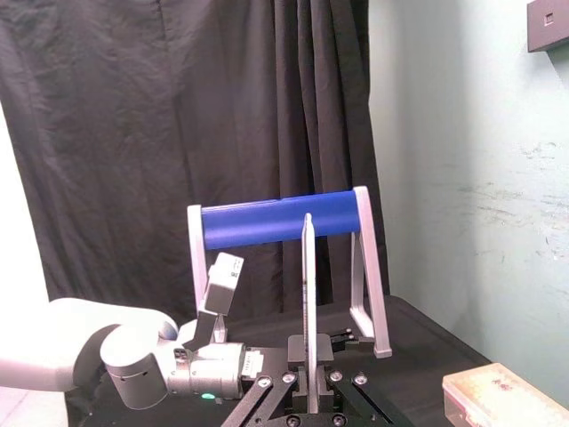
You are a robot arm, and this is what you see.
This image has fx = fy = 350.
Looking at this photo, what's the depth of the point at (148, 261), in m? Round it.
1.33 m
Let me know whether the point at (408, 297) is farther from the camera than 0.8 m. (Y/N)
Y
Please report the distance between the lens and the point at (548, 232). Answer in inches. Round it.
28 in
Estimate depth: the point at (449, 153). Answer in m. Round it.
0.96 m
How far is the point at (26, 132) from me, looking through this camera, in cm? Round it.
134 cm
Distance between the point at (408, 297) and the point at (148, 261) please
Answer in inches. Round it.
39 in
